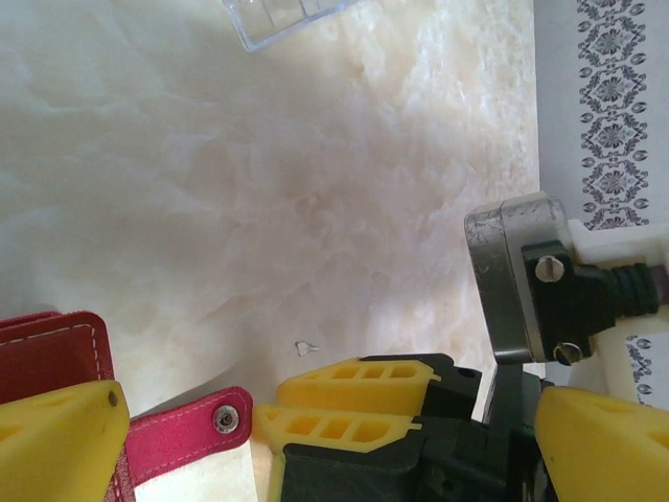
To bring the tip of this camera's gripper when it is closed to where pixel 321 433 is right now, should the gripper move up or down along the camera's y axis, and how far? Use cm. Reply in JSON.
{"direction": "down", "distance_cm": 2.0}

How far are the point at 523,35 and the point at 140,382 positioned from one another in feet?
1.745

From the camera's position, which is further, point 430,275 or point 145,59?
point 430,275

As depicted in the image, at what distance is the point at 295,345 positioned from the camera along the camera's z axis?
0.623 ft

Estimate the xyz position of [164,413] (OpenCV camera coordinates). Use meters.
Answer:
(-0.055, 0.054, 0.139)

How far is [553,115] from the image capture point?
21.88 inches

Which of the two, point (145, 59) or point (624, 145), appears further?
point (624, 145)

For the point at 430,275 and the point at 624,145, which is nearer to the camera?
the point at 430,275

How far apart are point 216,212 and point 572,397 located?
0.128 meters

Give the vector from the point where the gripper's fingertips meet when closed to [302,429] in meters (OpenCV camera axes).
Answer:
(-0.009, 0.023, 0.040)

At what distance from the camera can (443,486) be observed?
100mm

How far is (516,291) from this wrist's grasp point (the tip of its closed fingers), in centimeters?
5.3

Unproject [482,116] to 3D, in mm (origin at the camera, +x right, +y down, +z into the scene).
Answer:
(140, -125, 370)

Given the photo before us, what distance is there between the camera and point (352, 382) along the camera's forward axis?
0.507 ft

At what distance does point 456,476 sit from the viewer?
99mm

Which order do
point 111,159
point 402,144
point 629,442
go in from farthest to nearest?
point 402,144 → point 111,159 → point 629,442

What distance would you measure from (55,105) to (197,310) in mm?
79

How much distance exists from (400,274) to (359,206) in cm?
5.9

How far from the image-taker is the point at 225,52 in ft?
0.533

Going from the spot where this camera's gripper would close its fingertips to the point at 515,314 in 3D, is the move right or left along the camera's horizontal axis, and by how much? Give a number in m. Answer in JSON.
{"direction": "right", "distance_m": 0.046}

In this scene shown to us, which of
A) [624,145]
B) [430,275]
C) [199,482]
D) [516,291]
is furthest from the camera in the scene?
[624,145]

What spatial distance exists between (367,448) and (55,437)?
7.4cm

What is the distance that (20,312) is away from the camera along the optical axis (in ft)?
0.365

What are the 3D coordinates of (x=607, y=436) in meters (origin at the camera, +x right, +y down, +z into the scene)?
(0.050, 0.033, 0.073)

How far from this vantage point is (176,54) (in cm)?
14.7

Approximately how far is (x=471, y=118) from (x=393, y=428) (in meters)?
0.305

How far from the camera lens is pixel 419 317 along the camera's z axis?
0.278m
